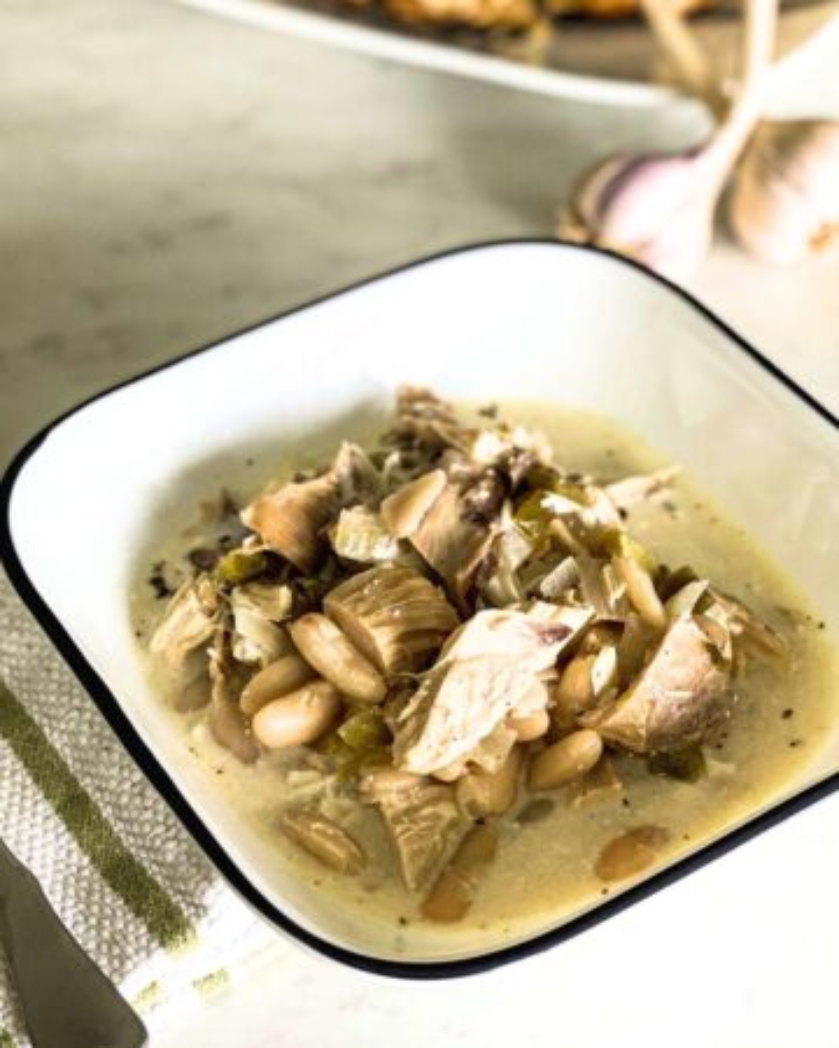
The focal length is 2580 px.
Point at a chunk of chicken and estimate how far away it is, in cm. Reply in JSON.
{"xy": [481, 683], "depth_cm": 39.8}
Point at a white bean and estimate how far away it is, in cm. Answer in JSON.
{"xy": [336, 657], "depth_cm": 40.8}
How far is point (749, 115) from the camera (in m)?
0.526
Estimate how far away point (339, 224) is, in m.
0.561
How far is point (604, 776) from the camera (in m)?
0.407
